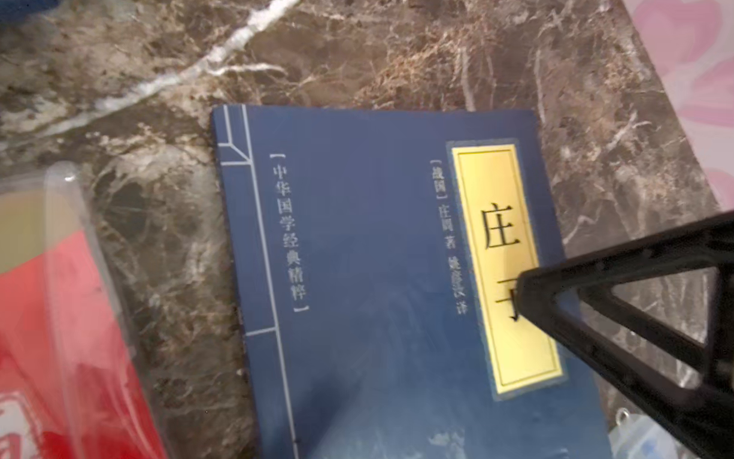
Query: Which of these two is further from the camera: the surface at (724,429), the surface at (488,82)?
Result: surface at (488,82)
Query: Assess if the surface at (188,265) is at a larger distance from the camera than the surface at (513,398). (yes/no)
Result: no
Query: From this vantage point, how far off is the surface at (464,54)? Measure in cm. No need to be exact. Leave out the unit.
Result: 20
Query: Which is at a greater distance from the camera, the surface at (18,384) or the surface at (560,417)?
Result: surface at (560,417)
